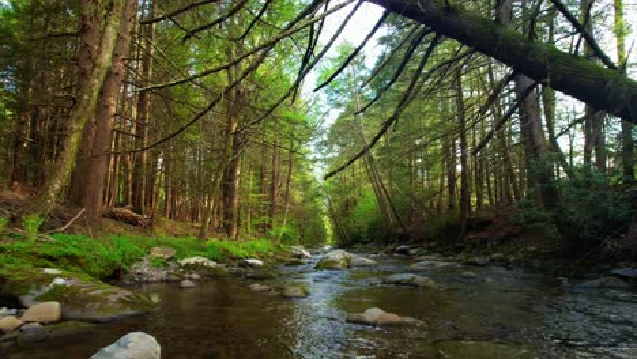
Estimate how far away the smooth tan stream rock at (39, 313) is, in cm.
382.0
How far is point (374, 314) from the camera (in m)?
4.47
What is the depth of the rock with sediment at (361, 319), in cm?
441.8
